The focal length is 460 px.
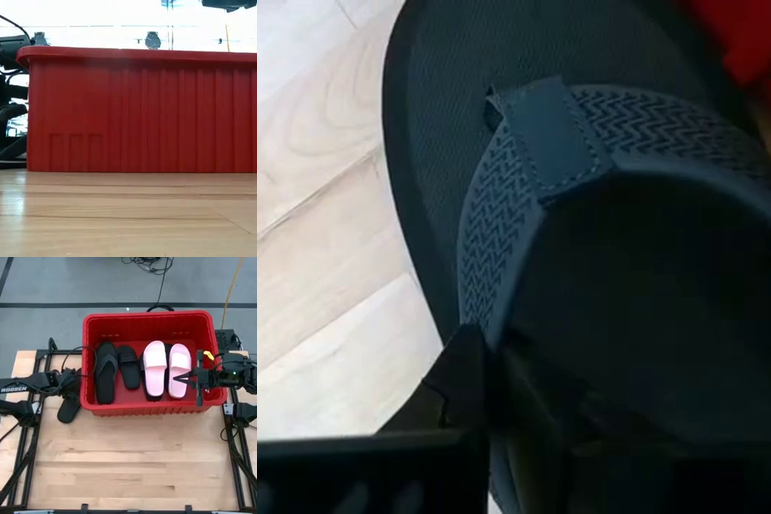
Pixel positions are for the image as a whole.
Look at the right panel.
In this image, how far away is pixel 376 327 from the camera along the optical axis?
0.533ft

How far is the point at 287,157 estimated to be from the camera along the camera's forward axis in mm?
173

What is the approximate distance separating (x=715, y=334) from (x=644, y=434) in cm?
7.9

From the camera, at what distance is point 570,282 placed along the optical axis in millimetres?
129

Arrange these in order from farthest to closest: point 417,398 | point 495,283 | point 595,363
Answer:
1. point 595,363
2. point 495,283
3. point 417,398

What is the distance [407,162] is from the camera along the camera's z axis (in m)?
0.149

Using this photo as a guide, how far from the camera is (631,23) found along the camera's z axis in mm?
153

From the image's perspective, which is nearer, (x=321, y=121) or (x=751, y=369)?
(x=751, y=369)

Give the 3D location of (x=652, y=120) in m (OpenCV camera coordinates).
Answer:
(0.029, -0.029, 0.102)

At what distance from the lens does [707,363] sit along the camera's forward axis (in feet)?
0.429

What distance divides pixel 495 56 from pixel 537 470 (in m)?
0.127

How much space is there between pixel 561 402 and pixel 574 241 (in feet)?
0.217

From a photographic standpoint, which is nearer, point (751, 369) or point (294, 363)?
point (751, 369)

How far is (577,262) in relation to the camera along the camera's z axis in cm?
13.0

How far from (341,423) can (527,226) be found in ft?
0.371

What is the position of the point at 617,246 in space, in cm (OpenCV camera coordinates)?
(2.8, -0.3, 13.1)

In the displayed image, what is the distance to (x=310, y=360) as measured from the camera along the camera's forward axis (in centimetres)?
16.2
